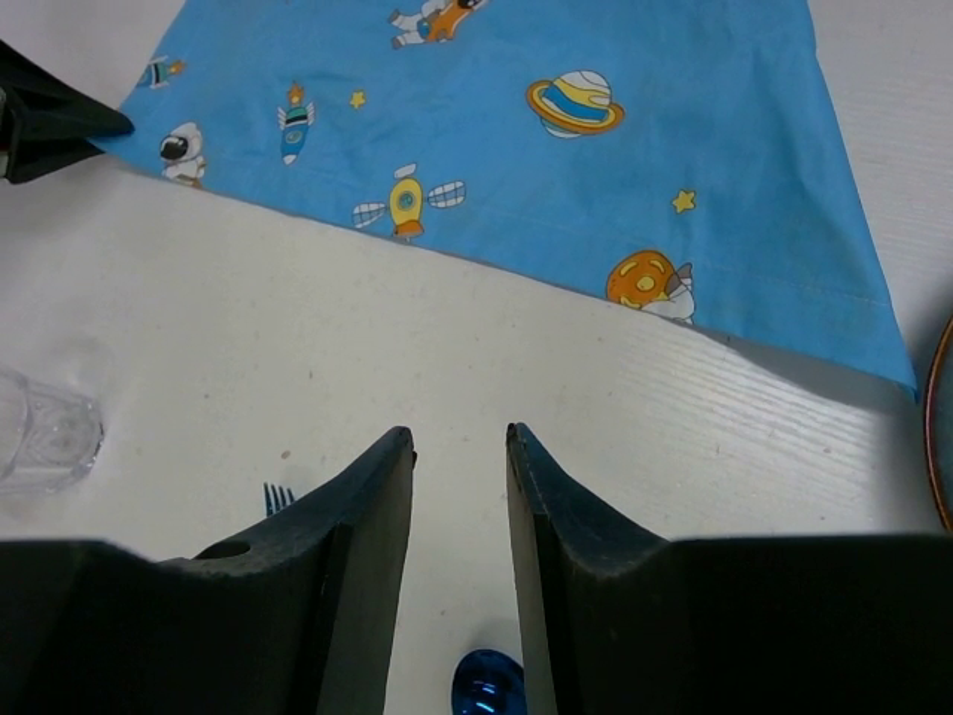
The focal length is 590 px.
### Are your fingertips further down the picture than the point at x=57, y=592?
no

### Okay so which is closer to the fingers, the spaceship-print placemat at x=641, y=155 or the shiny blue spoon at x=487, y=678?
the shiny blue spoon

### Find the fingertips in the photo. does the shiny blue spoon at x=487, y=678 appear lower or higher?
lower

